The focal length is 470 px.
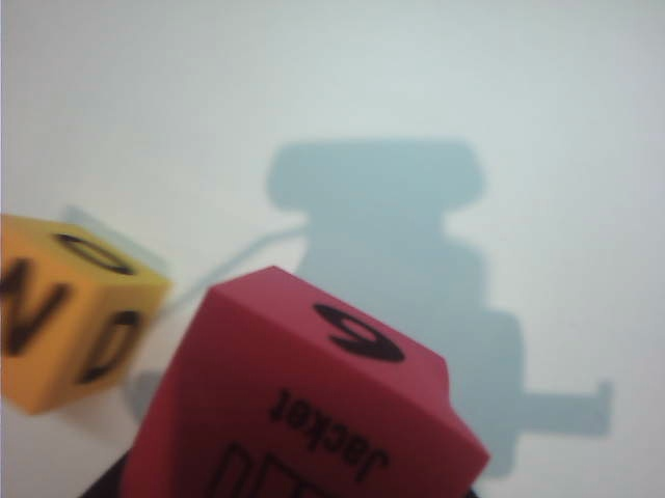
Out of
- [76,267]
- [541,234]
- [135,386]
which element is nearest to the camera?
[76,267]

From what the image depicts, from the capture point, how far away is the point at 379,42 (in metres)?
0.186

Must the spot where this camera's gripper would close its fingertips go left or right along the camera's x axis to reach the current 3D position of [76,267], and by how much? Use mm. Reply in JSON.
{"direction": "left", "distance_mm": 77}

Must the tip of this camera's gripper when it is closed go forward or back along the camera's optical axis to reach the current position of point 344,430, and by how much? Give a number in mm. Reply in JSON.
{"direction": "back", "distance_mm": 24}

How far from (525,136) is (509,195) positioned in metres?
0.023

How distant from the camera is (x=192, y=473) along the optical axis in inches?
2.95

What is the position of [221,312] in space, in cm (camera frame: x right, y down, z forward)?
(-1.8, 1.0, 7.3)

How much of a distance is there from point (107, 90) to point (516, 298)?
0.618 ft

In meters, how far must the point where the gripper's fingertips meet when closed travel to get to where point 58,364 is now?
0.103

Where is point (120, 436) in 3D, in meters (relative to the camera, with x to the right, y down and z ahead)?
(-0.092, 0.080, 0.200)

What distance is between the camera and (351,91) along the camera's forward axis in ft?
0.616

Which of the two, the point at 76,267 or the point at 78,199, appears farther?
the point at 78,199

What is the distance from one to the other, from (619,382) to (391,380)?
13.7cm

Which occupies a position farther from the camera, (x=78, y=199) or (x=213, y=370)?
(x=78, y=199)

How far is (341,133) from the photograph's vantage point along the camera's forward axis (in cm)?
18.8

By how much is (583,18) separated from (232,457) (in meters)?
0.189

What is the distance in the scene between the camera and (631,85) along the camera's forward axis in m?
0.173

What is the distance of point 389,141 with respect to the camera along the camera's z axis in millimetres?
185

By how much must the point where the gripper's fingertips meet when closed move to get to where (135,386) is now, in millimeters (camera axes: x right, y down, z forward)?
(-76, 21, 104)

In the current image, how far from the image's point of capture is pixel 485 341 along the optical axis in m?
0.179

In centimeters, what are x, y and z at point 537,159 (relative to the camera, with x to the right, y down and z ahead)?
(7.5, -3.3, 17.7)

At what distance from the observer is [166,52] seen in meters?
0.199

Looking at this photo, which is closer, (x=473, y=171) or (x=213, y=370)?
(x=213, y=370)

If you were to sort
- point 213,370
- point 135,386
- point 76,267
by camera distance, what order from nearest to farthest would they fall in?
point 213,370 < point 76,267 < point 135,386

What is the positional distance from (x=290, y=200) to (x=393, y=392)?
0.128 m

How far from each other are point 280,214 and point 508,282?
0.093m

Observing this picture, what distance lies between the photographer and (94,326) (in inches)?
6.43
